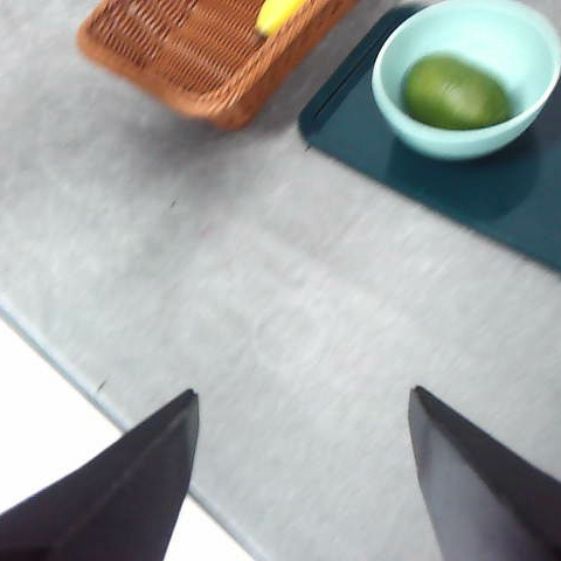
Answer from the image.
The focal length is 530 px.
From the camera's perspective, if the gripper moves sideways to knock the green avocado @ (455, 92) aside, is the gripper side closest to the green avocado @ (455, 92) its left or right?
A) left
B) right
B)
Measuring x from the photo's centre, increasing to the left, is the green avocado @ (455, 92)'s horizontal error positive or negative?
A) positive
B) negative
B)
